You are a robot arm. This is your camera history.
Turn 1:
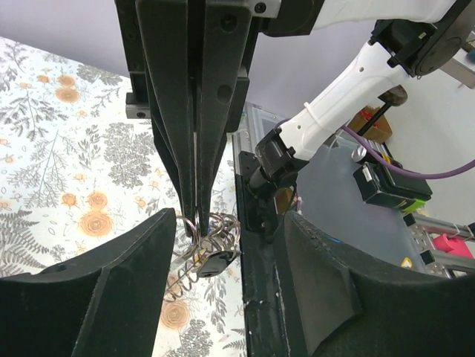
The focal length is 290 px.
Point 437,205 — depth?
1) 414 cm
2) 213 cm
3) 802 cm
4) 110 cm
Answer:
2
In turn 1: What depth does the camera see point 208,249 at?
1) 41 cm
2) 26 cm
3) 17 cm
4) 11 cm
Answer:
3
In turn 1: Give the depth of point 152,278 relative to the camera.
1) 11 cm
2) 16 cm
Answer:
1
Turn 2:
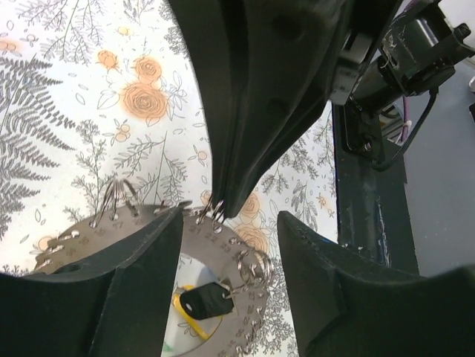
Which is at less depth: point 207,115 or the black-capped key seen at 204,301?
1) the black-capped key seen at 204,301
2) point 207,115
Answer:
2
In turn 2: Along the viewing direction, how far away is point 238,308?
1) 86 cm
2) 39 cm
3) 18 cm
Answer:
3
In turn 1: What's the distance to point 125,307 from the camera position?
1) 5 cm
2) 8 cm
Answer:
2
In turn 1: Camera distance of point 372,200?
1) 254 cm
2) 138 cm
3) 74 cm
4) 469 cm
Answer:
3
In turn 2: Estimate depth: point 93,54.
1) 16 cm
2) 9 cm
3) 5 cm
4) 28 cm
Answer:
4
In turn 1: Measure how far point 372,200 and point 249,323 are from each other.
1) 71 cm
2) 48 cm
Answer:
2
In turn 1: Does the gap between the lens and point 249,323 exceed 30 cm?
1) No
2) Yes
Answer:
2
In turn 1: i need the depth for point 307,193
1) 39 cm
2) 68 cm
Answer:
2
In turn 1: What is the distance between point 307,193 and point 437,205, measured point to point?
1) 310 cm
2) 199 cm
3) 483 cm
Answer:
2
